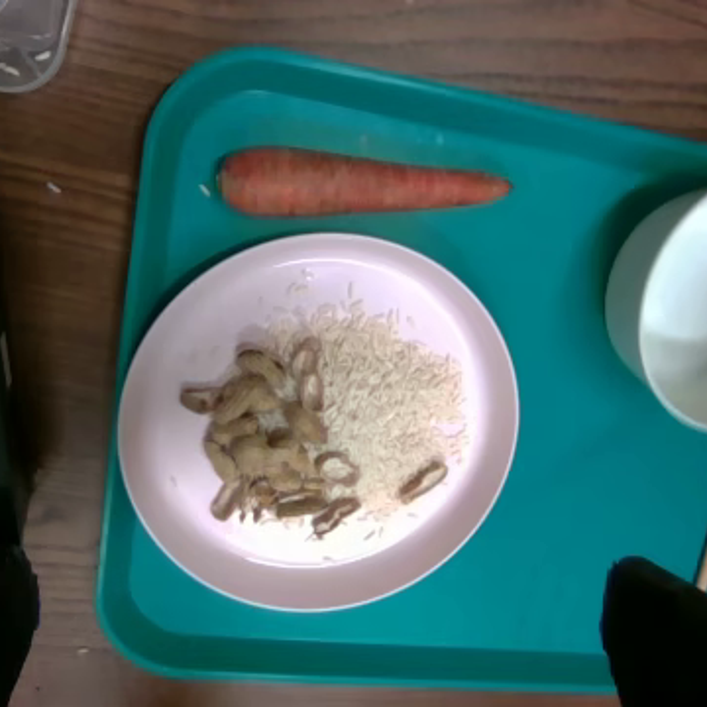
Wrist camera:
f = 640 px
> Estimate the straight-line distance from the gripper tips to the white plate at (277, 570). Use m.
Estimated at 0.242 m.
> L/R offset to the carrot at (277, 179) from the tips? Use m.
0.018 m left to line up with the carrot.
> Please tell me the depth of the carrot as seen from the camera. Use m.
I'd say 0.256 m.
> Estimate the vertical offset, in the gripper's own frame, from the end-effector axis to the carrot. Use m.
Roughly 0.023 m up.
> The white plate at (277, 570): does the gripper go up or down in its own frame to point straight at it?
Move the gripper down.
